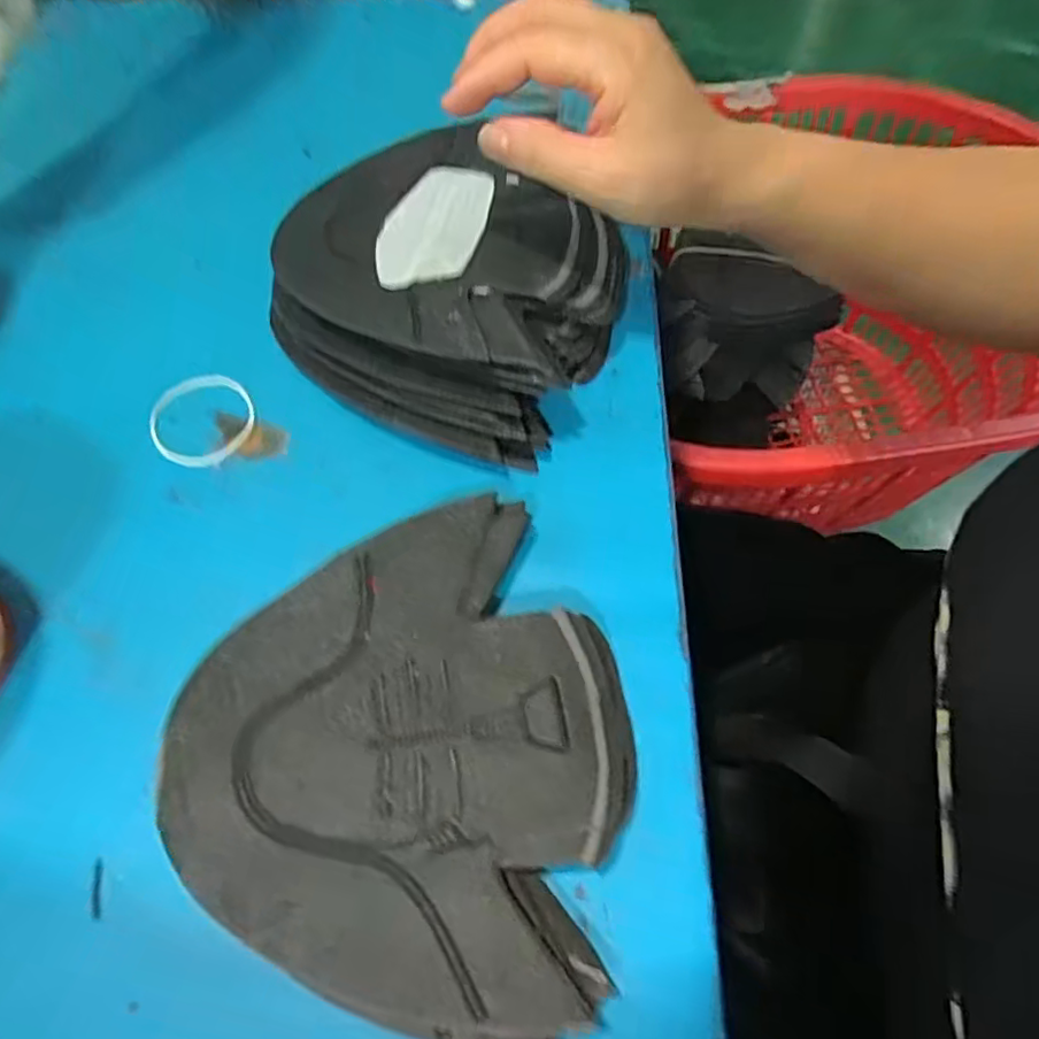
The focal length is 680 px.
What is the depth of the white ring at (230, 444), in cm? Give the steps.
Edges: (148, 421), (256, 421)
Physical size ≈ 5.6 cm
Apparent size = 256 − 148 = 108 px
Distance = focal length × physical size / apparent size = 680 × 5.6 / 108 = 35.3 cm
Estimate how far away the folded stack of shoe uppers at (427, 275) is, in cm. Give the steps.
Edges: (308, 192), (591, 381)
Physical size ≈ 18.2 cm
Apparent size = √((591 − 308)² + (381 − 192)²) = 340 px
Distance = focal length × physical size / apparent size = 680 × 18.2 / 340 = 36.4 cm
